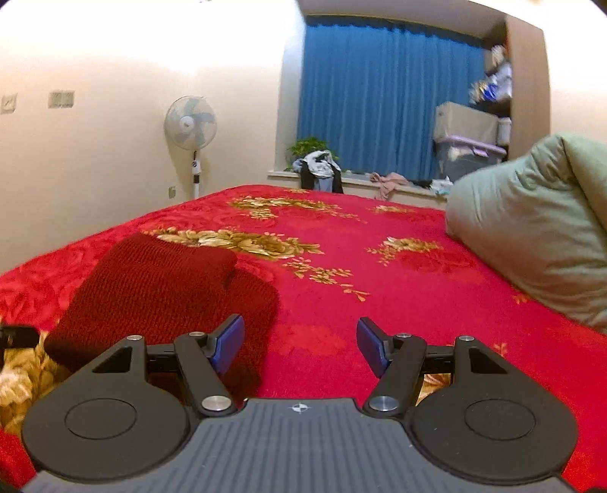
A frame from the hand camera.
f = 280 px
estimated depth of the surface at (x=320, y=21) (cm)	213.9
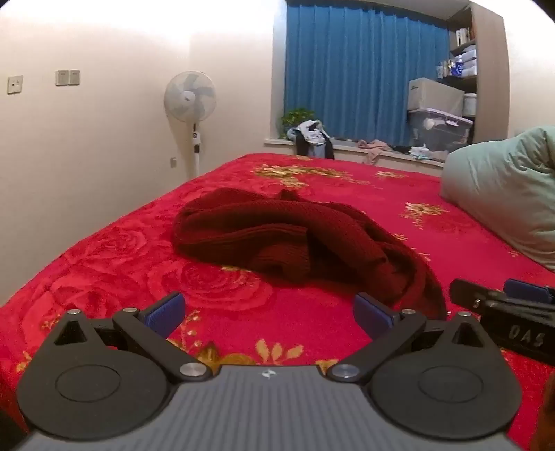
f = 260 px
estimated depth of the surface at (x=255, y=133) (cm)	206.4
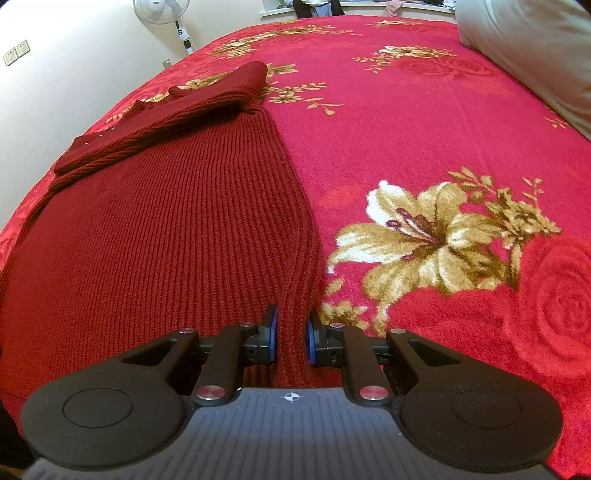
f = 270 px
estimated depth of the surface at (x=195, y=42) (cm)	157.9
